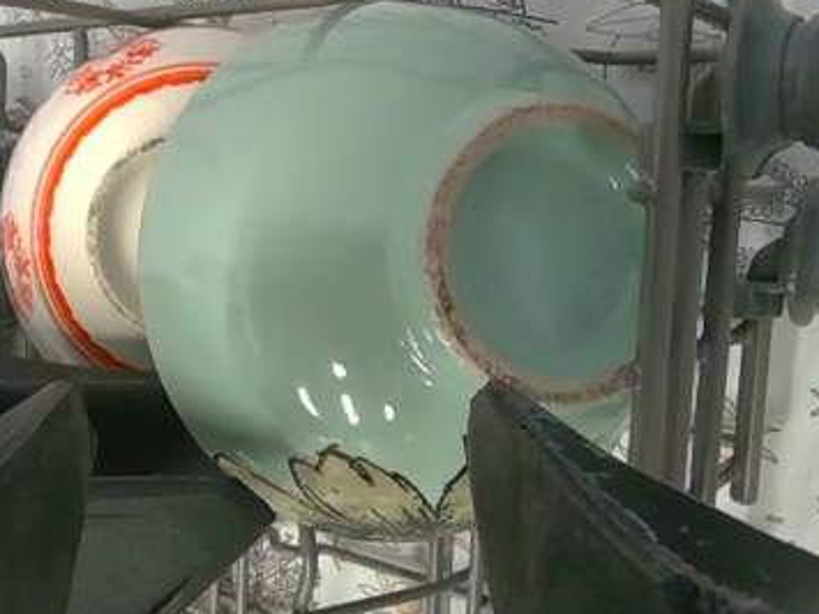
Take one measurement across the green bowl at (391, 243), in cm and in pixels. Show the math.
Physical size ≈ 10.4 cm
Edge pixels: (368, 537), (410, 6)
Apparent size = sqrt((410 - 368)^2 + (537 - 6)^2) = 533 px
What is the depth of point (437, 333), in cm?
16.9
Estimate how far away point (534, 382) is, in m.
0.169
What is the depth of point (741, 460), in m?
0.232
